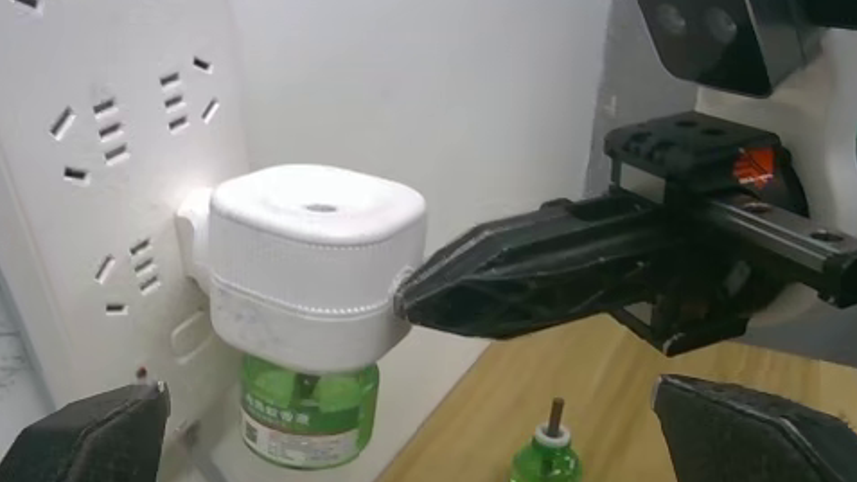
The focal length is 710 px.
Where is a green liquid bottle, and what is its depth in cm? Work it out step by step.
Location: (300, 421)
Edge pixels: (242, 410), (373, 420)
Span in pixels = √((373 - 242)² + (420 - 410)²) = 131 px
Real span ≈ 3.7 cm
Depth = focal length × real span / span in pixels = 710 × 3.7 / 131 = 20.1 cm
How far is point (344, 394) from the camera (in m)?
0.188
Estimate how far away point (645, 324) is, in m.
0.195
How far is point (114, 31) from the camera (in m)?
0.178
